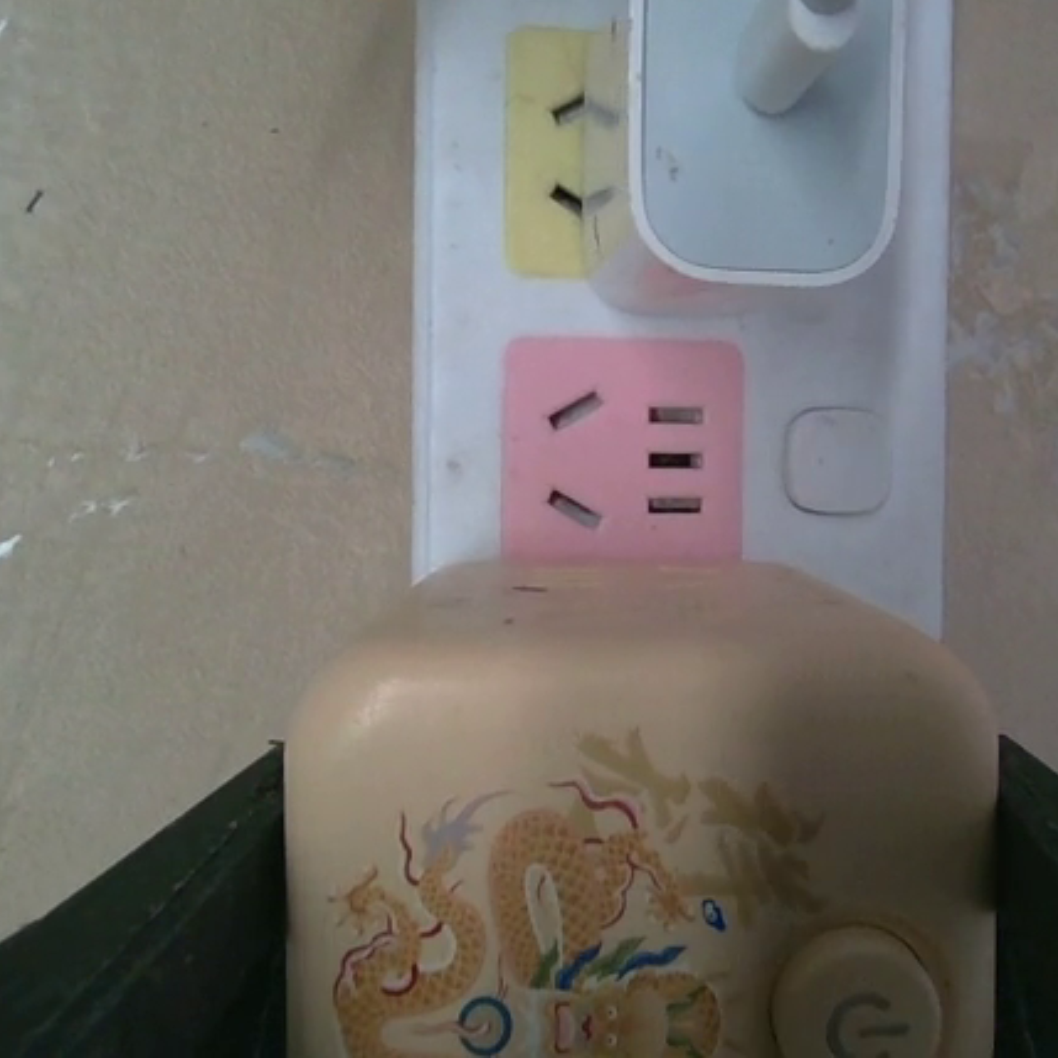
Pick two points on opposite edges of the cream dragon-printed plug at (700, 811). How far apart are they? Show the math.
Physical size ≈ 5.6 cm
Edges: (287, 811), (992, 811)
Size in the image = 992 − 287 = 705 px
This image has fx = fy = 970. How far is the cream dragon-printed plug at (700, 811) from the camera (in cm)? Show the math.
Depth = focal length × physical size / size in the image = 970 × 5.6 / 705 = 7.7 cm
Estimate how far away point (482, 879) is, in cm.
7.2
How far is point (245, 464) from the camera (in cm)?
16.1
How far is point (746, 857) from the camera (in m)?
0.073
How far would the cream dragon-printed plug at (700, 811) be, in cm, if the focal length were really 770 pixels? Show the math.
Depth = focal length × physical size / size in the image = 770 × 5.6 / 705 = 6.1 cm
